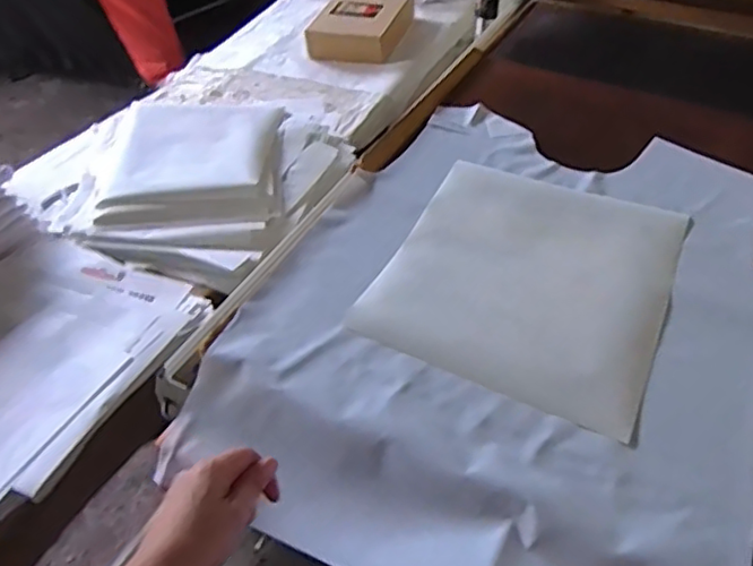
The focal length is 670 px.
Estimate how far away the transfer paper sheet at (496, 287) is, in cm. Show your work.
Opposite edges: (352, 303), (649, 378)
Physical size: about 36.1 cm
Size in pixels = sqrt((649 - 352)^2 + (378 - 303)^2) = 306 px
Distance = focal length * physical size / size in pixels = 670 * 36.1 / 306 = 79.0 cm
